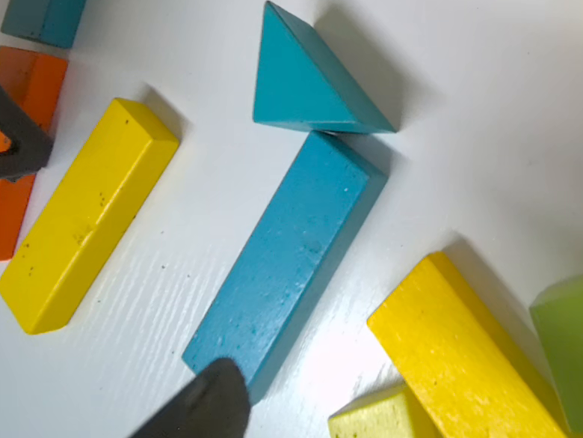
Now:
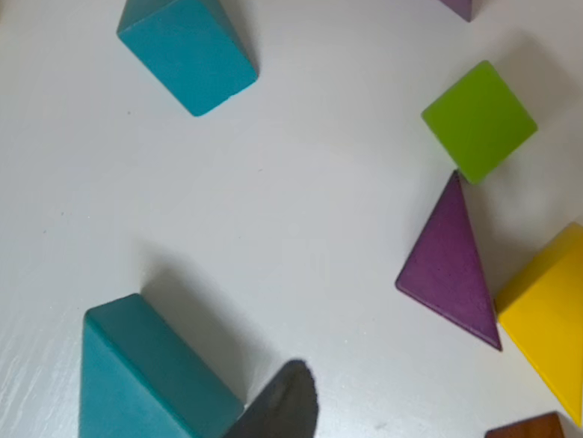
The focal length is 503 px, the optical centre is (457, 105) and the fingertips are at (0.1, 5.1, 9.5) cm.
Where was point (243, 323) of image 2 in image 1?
[404, 59]
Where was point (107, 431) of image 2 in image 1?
[277, 101]
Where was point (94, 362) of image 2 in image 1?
[270, 37]
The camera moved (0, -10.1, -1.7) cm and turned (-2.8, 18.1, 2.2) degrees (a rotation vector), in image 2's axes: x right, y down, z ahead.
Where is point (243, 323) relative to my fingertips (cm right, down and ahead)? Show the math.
Match in image 1: (404, 59)
Lens distortion: small
Corrected for the turn = (404, 59) rotated by (2.8, -18.1, -2.2) degrees = (228, 34)
Disparity in y = 34 - 323 = -289 px
Pixels from centre = 34 - 105 = -71 px
Depth = (focal length * move down - pixels from centre * move ahead) / disparity = (503 * (-10.1) - (-71) * (-1.7)) / (-289) = (-5080.3 - 120.7) / (-289) = -5201 / (-289) = 18.0 cm
Right of the camera ~ -7.7 cm
Down from the camera ~ 7.3 cm
From the fingertips = (right, down, depth) - fingertips = (-7.7, 7.3, 18.0) - (0.1, 5.1, 9.5) = (-7.8, 2.2, 8.5) cm
If I closed now, would that point be between the fingertips? no
